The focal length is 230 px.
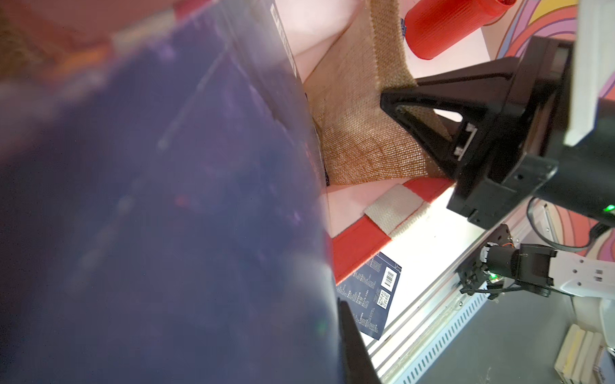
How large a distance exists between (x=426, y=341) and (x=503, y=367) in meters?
0.278

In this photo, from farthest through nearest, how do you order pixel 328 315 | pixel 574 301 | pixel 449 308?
pixel 574 301 > pixel 449 308 > pixel 328 315

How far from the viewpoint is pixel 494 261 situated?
1.627 feet

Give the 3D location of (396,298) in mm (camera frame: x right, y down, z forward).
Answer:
(175, 194, 444)

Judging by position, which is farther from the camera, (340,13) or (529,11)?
(529,11)

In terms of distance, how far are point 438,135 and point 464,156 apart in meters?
0.027

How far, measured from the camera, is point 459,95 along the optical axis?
0.138 metres

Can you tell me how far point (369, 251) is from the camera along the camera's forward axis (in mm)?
163

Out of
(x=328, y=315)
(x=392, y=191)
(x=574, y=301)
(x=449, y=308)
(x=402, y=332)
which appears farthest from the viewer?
(x=574, y=301)

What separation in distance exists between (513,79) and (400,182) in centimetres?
9.9

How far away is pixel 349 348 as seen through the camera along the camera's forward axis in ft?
0.169

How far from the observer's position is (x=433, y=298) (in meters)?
0.477

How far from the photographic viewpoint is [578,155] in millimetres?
102

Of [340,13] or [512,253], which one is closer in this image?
[340,13]

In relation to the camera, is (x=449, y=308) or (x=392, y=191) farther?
(x=449, y=308)

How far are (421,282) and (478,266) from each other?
164 mm

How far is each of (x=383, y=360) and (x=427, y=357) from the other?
0.363 ft

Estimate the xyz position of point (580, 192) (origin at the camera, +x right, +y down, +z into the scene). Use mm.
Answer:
(135, 0, 107)

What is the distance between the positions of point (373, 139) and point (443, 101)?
81mm

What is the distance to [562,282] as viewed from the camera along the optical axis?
375 mm

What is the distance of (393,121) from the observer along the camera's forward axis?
0.632 ft

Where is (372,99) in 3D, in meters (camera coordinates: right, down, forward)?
(0.057, -0.076, 0.196)

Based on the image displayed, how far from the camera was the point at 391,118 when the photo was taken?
0.631 ft
